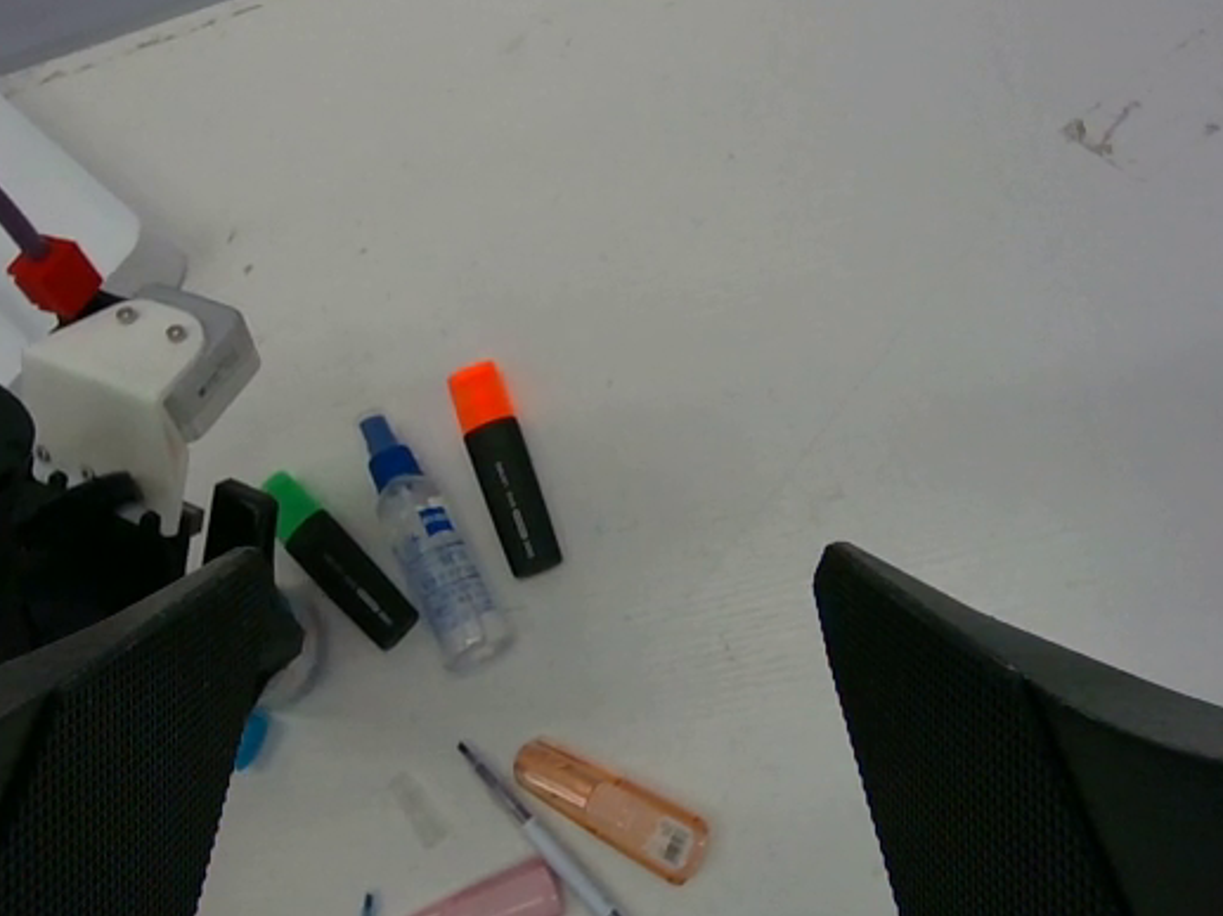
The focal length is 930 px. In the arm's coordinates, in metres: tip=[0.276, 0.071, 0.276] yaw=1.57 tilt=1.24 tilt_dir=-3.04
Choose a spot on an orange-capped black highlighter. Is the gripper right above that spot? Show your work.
Orange-capped black highlighter: at (481, 401)
Spot straight below the gripper: (720, 692)
Error right in the image ≈ -0.104 m
Error up in the image ≈ 0.135 m
Image right, in the arm's axes = (cos(yaw), sin(yaw)) = (cos(1.57), sin(1.57)) = (0.001, 1.000)
Image up, in the arm's axes = (-sin(yaw), cos(yaw)) = (-1.000, 0.001)
Move = error right · image right + error up · image up = -0.104 · (0.001, 1.000) + 0.135 · (-1.000, 0.001) = (-0.135, -0.104) m
Target = tip + move = (0.276, 0.071) + (-0.135, -0.104) = (0.141, -0.033) m
Distance to move = √((-0.135)² + (-0.104)²) = 0.170 m
Lined up (within 0.02 m)? 0.170 ≥ 0.02, so no
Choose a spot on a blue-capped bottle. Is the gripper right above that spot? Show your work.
Blue-capped bottle: at (441, 566)
Spot straight below the gripper: (720, 692)
Error right in the image ≈ -0.115 m
Error up in the image ≈ 0.053 m
Image right, in the arm's axes = (cos(yaw), sin(yaw)) = (cos(1.57), sin(1.57)) = (0.001, 1.000)
Image up, in the arm's axes = (-sin(yaw), cos(yaw)) = (-1.000, 0.001)
Move = error right · image right + error up · image up = -0.115 · (0.001, 1.000) + 0.053 · (-1.000, 0.001) = (-0.053, -0.115) m
Target = tip + move = (0.276, 0.071) + (-0.053, -0.115) = (0.223, -0.044) m
Distance to move = √((-0.053)² + (-0.115)²) = 0.127 m
Lined up (within 0.02 m)? 0.127 ≥ 0.02, so no
